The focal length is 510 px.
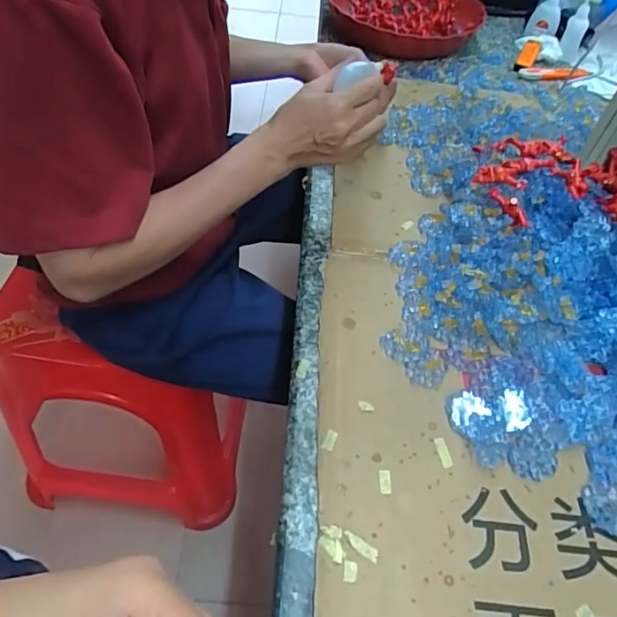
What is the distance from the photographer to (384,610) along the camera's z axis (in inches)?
12.54

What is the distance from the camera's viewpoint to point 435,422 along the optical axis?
1.293 ft

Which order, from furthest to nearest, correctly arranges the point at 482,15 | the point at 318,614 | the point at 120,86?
the point at 482,15, the point at 120,86, the point at 318,614

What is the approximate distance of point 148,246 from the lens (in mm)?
453

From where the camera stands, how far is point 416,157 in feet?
1.90

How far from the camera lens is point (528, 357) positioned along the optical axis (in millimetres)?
430

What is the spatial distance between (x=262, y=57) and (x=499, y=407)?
0.47 m

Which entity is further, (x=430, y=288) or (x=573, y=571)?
(x=430, y=288)

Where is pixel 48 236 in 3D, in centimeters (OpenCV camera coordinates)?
(-20.5, -5.7, 39.8)

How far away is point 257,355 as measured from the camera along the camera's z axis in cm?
58.0

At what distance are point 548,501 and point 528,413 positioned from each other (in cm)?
6.0

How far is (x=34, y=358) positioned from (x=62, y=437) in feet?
1.02

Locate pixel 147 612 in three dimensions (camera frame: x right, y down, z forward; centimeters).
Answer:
(-5.6, 10.5, 18.8)

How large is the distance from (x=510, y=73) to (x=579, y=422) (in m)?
0.58

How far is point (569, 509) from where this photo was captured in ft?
1.21

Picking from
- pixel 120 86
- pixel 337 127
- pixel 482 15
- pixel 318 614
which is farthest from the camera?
pixel 482 15

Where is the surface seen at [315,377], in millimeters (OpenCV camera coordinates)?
(5, 53, 412)

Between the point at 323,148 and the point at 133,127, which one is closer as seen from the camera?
the point at 133,127

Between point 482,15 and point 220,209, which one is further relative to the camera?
point 482,15

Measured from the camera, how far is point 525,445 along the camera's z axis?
0.39 meters

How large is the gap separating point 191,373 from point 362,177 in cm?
29.7

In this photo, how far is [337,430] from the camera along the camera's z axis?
0.38 m

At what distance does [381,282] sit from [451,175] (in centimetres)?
16.3
